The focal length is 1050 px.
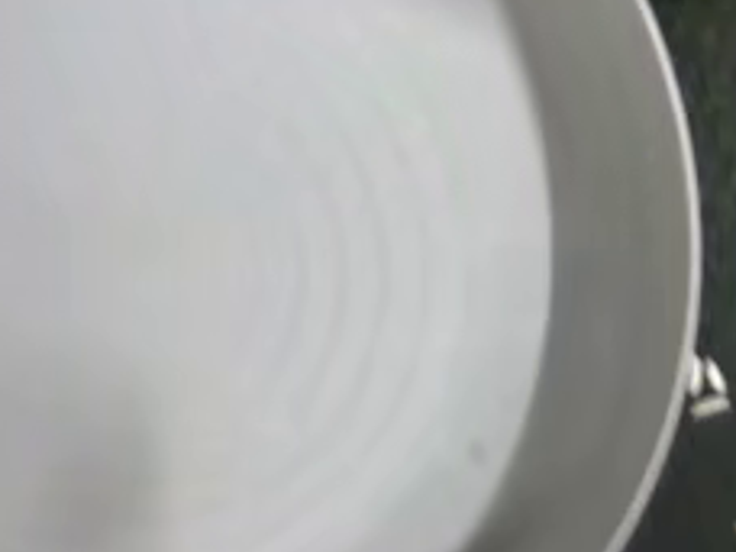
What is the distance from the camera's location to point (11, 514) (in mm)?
192

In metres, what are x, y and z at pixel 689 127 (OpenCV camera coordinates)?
(0.054, -0.025, 0.175)

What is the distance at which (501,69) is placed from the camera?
0.17 m

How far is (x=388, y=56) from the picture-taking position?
176mm

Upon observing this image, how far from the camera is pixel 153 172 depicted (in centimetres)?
18.2

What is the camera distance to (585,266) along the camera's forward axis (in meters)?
0.18

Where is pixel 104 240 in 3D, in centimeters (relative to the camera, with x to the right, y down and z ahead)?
(-4.5, -0.6, 18.4)

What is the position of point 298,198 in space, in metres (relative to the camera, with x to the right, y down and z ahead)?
(-0.011, -0.013, 0.181)

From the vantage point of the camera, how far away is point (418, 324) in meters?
0.18

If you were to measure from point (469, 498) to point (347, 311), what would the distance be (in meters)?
0.04

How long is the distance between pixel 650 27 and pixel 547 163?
1.06 inches

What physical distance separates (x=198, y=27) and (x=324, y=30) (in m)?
0.02

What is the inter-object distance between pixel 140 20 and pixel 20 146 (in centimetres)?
2.9

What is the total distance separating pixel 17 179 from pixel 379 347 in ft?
0.22

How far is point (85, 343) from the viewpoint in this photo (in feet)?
0.61

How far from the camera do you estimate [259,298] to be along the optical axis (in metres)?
0.18

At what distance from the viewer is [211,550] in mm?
190

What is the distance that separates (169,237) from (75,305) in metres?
0.02
